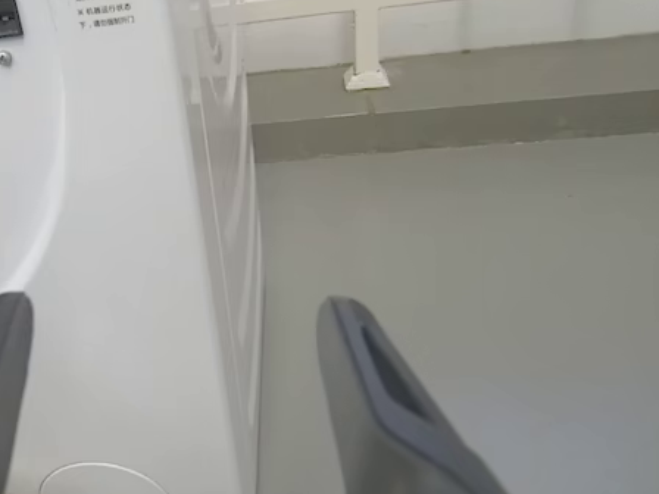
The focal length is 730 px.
The picture puts the spot at pixel (162, 310) at a depth of 17.2 inches.
The camera sees the spot at pixel (74, 459) at a depth of 20.0 inches.
The distance from the camera to the spot at pixel (467, 52) is 50.5 inches.
